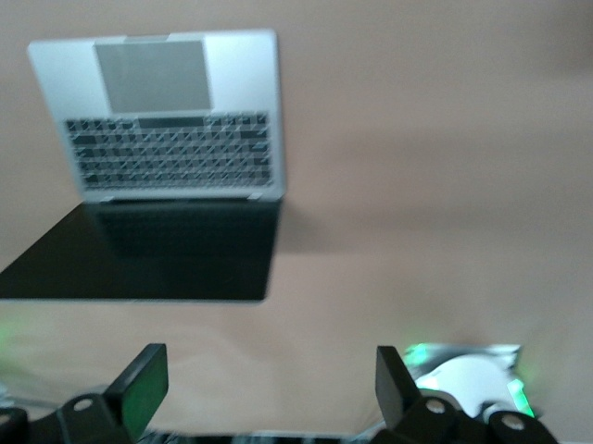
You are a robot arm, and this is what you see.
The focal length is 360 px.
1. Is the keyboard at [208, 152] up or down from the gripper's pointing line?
up
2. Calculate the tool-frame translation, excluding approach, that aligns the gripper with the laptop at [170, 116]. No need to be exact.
left by 15 centimetres / up by 16 centimetres
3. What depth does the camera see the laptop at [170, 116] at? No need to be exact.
46 centimetres
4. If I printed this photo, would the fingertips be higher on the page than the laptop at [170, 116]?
no
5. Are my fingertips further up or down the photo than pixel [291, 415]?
up
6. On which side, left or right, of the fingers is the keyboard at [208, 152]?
left
